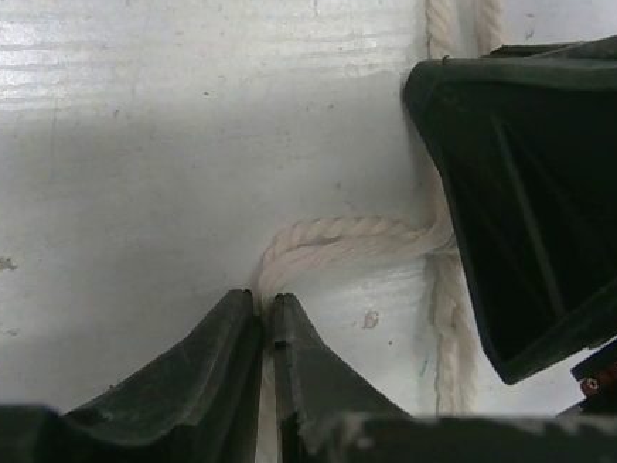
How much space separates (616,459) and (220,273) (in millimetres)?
123

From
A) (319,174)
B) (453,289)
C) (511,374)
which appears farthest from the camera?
(453,289)

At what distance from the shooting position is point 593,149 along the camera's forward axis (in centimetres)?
11.0

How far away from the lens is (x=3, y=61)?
12.1cm

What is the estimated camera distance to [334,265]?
0.536 feet

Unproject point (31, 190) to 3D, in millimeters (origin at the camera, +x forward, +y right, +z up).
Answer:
(127, -59, 9)

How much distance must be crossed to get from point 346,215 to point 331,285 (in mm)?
19

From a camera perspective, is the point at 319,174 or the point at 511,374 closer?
the point at 511,374

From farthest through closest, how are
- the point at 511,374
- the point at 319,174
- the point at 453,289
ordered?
1. the point at 453,289
2. the point at 319,174
3. the point at 511,374

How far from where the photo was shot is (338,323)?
0.17m

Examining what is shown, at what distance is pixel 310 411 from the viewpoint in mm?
77

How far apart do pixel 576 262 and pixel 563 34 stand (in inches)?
4.03

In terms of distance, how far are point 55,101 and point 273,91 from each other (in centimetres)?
5.0

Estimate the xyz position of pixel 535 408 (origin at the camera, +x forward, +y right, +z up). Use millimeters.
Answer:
(206, 75, -59)

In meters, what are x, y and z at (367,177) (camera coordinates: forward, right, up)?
(0.164, 0.015, 0.014)

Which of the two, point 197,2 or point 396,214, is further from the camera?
point 396,214

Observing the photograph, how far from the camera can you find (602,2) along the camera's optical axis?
195 mm

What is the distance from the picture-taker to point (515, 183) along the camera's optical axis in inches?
4.97

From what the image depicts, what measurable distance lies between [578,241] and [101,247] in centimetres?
9.8

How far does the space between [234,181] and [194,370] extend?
2.51 inches

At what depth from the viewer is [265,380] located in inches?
6.35

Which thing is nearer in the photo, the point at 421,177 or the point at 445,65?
the point at 445,65

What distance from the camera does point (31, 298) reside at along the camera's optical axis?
129 millimetres
